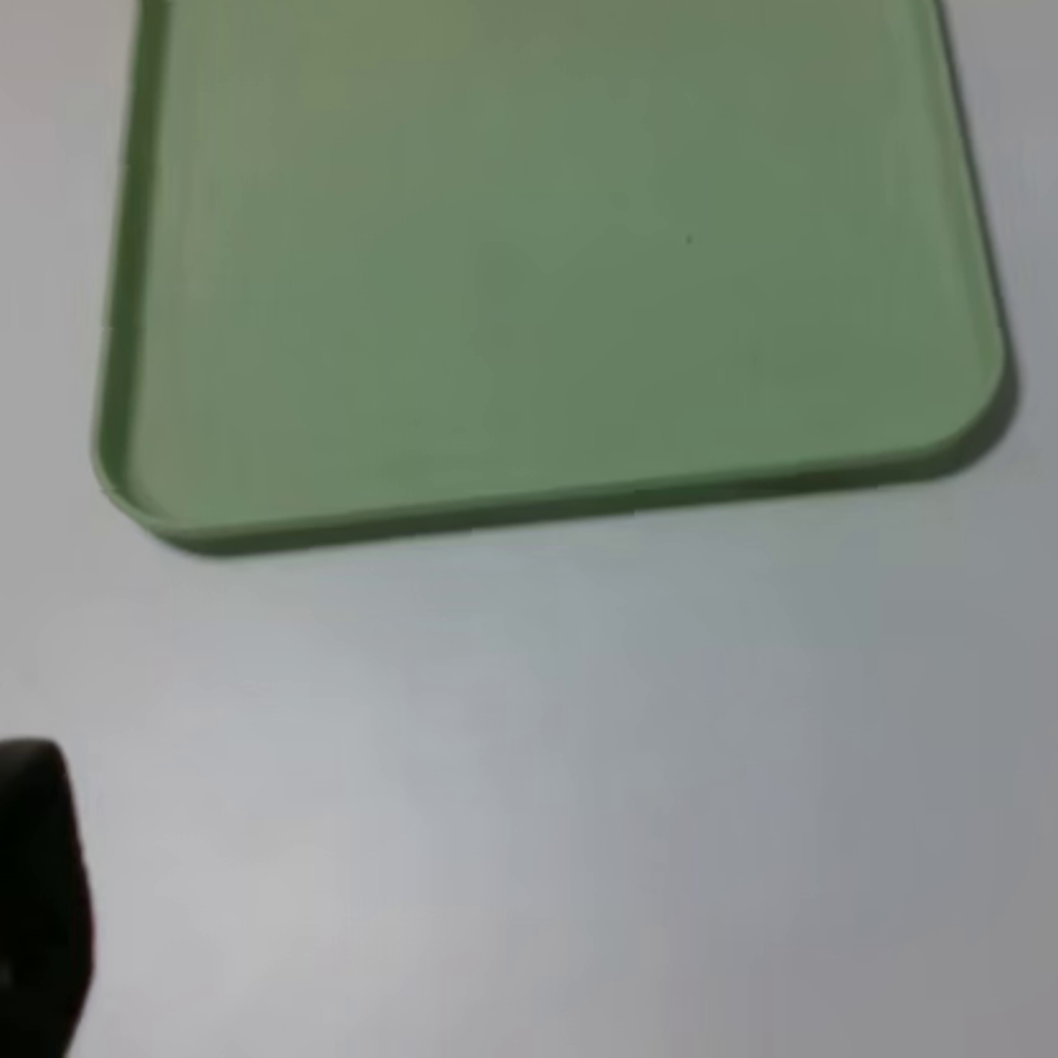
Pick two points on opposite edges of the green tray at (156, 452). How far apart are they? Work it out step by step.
Physical size ≈ 27.2 cm
Edges: (123, 196), (975, 196)
Apparent size = 975 − 123 = 852 px
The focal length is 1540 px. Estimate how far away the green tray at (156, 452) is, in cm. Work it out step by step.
Distance from the camera = focal length × physical size ÷ apparent size = 1540 × 27.2 ÷ 852 = 49.2 cm
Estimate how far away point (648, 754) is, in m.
0.408
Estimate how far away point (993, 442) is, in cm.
44.1
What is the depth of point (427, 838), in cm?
40.3
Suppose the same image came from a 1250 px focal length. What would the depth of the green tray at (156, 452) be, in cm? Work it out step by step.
Distance from the camera = focal length × physical size ÷ apparent size = 1250 × 27.2 ÷ 852 = 39.9 cm
